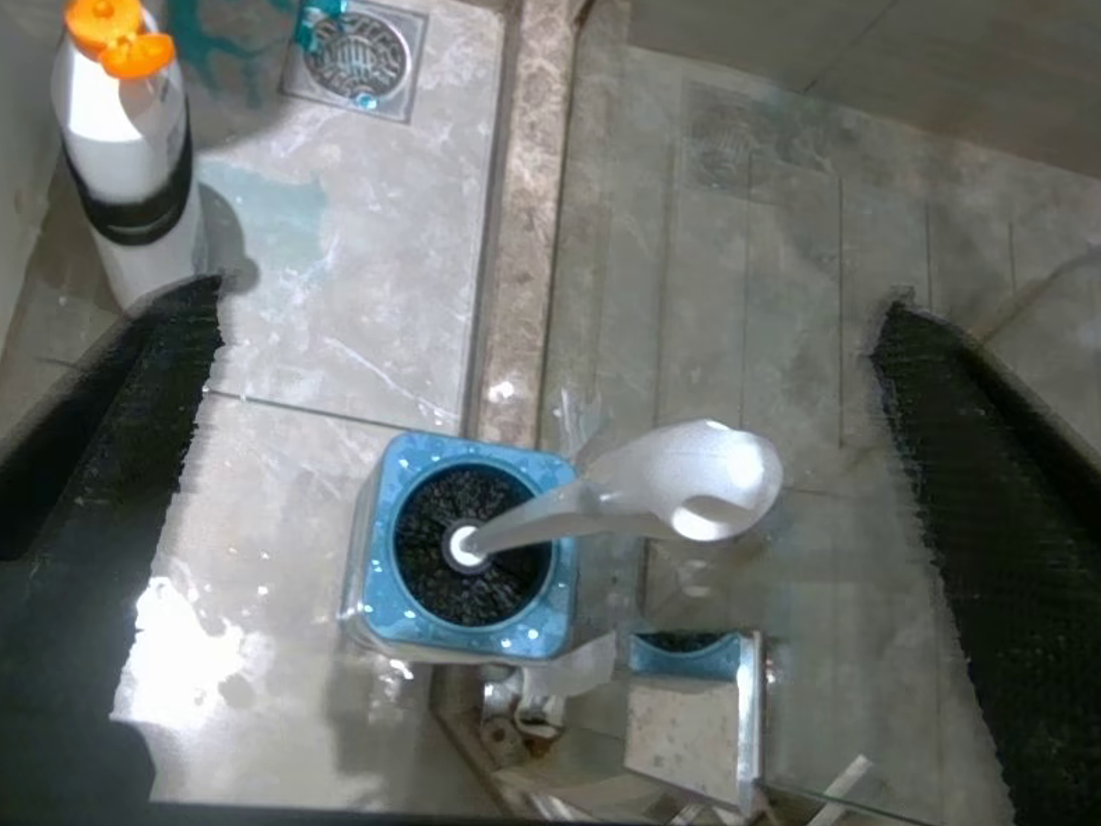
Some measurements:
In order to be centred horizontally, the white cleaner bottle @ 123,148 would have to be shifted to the right.
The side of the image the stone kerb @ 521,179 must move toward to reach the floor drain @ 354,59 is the left.
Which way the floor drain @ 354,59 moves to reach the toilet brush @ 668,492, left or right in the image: right.
